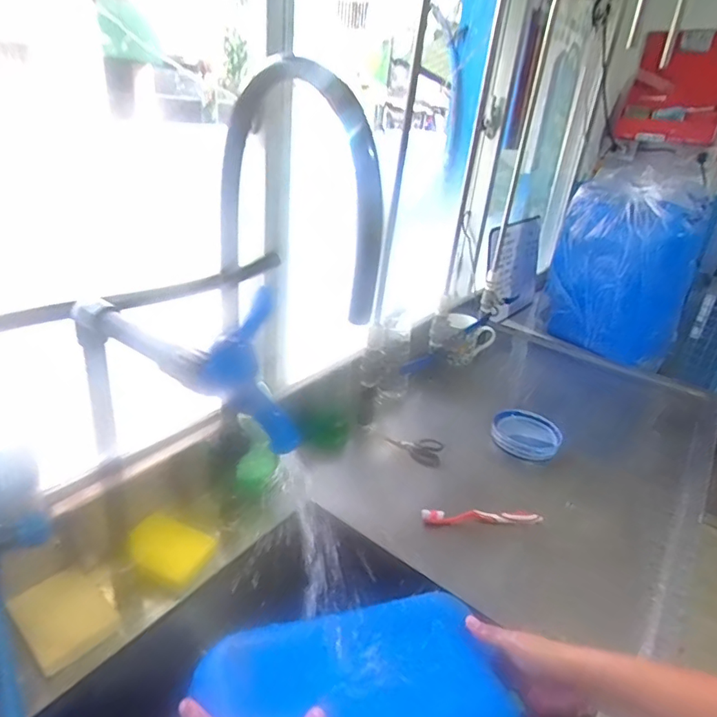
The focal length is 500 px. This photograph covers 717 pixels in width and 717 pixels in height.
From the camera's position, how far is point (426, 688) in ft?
1.520

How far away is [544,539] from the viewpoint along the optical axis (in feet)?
2.377

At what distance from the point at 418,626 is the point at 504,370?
92.0cm

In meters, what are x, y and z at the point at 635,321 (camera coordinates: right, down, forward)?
(0.709, -0.095, 1.293)

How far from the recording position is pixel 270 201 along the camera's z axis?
0.757 meters

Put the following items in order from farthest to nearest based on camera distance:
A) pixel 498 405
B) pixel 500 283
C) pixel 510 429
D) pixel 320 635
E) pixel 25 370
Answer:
pixel 500 283 → pixel 498 405 → pixel 510 429 → pixel 25 370 → pixel 320 635

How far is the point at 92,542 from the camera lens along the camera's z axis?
611 mm

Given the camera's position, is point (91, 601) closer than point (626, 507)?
Yes

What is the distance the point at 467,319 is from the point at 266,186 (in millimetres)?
626

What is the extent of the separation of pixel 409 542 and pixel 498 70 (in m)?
1.053

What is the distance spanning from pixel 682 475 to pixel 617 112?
138.8cm

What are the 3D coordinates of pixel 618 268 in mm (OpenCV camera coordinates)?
(654, -227, 1269)

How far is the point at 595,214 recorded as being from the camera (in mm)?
1286

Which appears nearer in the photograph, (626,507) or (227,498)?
(227,498)

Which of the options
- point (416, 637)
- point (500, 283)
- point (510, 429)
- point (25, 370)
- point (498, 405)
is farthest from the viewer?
point (500, 283)

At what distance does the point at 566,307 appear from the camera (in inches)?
55.06

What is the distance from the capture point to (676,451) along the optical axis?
0.927 metres

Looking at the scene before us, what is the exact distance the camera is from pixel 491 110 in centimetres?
118.5

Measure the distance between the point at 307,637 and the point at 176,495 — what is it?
0.284 metres

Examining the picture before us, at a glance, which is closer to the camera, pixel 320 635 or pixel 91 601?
pixel 320 635

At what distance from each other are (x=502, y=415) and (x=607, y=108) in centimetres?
133.1

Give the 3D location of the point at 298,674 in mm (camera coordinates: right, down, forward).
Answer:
(-50, 265, 423)

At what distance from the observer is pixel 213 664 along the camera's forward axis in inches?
16.23
